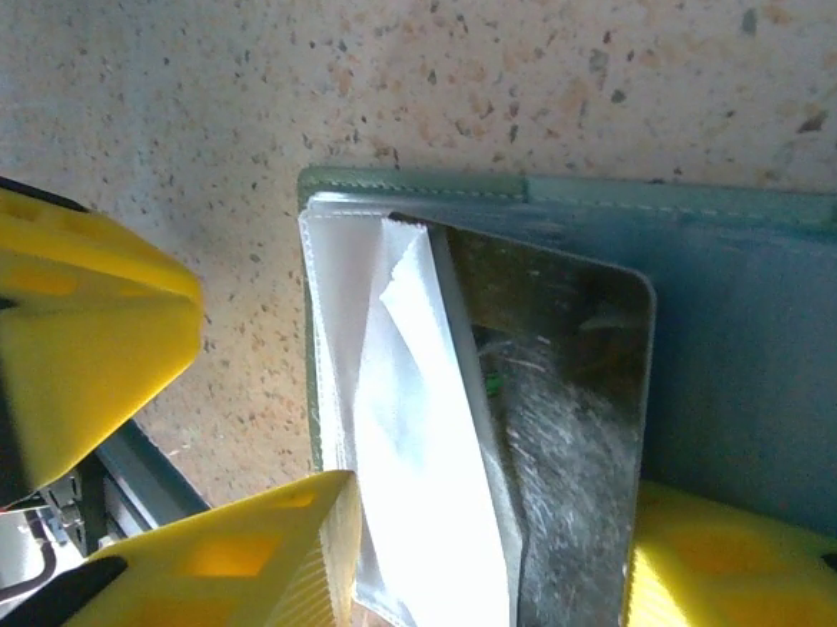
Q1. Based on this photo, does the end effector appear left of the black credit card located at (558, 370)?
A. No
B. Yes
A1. B.

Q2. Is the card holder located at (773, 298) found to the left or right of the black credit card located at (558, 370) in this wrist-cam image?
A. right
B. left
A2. A.

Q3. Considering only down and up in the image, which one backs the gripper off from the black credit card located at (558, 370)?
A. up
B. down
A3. B.

